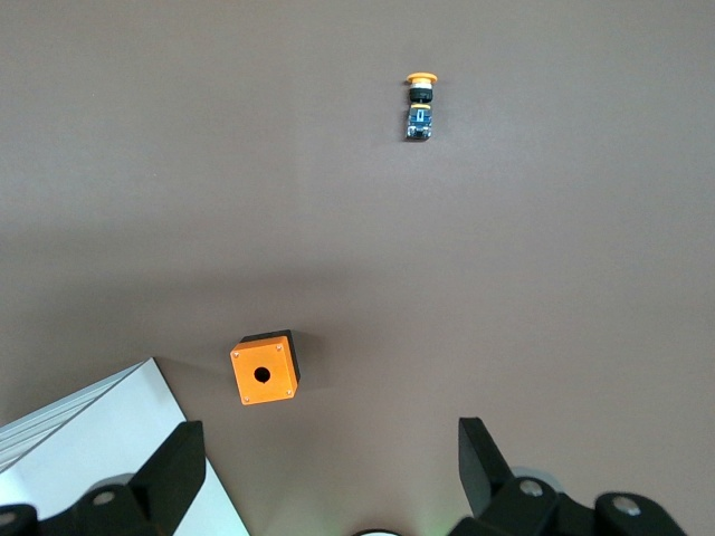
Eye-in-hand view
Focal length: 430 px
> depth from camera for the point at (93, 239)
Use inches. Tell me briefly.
24.3 in or so.
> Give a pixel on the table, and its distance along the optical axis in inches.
(327, 465), 26.3 in
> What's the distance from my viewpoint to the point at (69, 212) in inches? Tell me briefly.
About 24.0 in from the camera.
